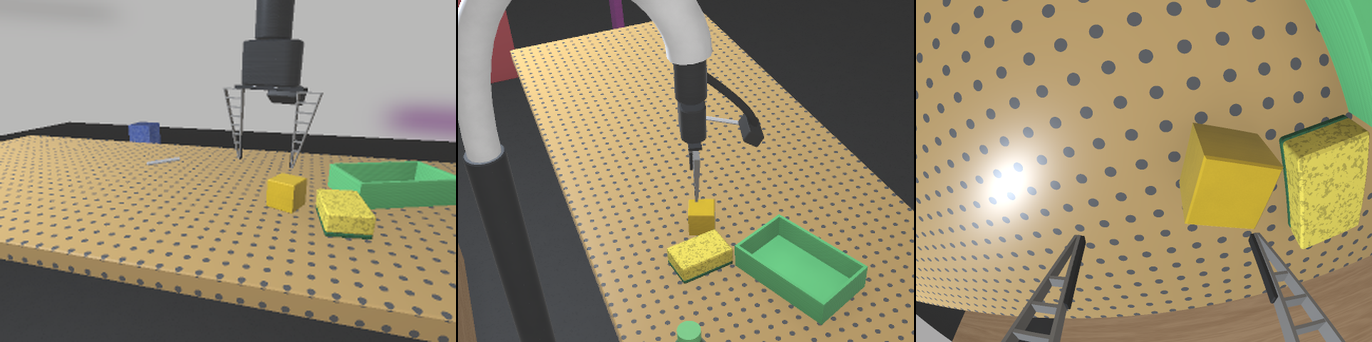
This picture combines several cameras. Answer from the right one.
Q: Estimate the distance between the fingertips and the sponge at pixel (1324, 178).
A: Approx. 11.5 cm.
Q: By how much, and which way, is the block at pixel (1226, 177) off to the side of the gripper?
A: Right by 3.1 cm.
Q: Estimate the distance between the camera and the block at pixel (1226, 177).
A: Approx. 13.4 cm.
